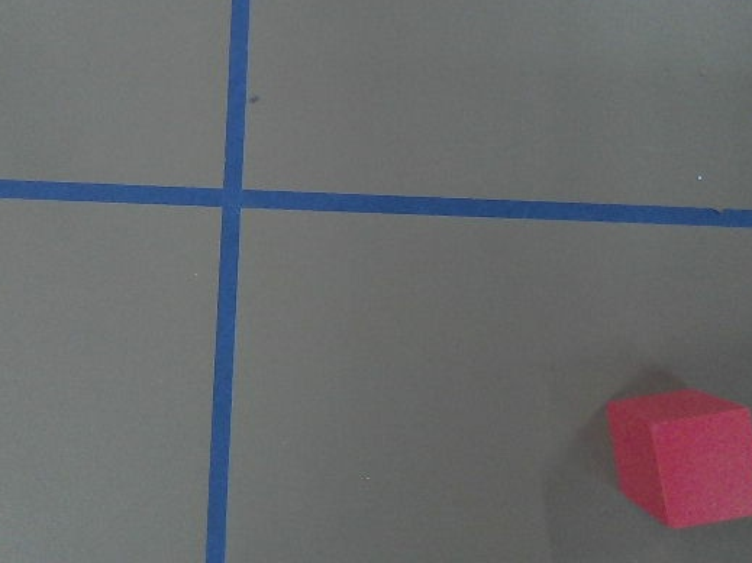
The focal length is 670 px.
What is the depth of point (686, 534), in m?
0.363
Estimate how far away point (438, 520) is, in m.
0.360
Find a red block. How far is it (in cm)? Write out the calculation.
Pixel: (687, 450)
Opposite edges: (676, 390), (698, 525)
Span in pixels = √((698 − 676)² + (525 − 390)²) = 137 px
True span ≈ 7.0 cm
Distance from the camera = focal length × true span / span in pixels = 670 × 7.0 / 137 = 34.2 cm
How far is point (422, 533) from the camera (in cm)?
35.9
